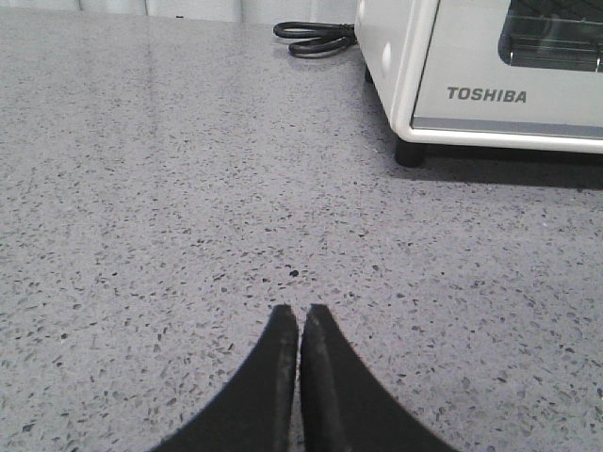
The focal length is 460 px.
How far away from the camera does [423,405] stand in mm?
152

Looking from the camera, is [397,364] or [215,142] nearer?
[397,364]

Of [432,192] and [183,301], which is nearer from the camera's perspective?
[183,301]

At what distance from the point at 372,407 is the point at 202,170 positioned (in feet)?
0.69

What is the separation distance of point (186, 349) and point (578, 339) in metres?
0.14

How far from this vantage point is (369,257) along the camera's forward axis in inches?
8.25

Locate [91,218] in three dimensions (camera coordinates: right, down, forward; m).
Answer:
(-0.099, 0.006, 0.221)

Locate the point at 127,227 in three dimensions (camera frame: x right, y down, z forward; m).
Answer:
(-0.081, 0.009, 0.218)

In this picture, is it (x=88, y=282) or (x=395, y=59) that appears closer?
(x=88, y=282)

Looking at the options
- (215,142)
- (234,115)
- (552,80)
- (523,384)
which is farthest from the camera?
(234,115)

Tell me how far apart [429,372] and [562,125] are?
155 millimetres

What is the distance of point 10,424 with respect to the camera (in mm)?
139

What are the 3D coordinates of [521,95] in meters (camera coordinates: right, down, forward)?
(0.110, -0.056, 0.235)

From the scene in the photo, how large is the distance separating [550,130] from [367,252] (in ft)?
0.38

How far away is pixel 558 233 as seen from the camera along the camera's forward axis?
0.760 ft

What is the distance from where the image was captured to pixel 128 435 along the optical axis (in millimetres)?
138

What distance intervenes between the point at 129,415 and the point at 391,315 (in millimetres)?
98

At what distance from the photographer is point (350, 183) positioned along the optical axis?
0.857 ft

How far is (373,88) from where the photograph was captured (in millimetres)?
387

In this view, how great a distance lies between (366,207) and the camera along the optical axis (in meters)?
0.24

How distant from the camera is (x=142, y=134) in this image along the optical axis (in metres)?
0.29

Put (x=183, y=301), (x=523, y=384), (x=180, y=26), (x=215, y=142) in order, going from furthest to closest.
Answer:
(x=180, y=26), (x=215, y=142), (x=183, y=301), (x=523, y=384)

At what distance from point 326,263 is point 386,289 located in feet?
0.09
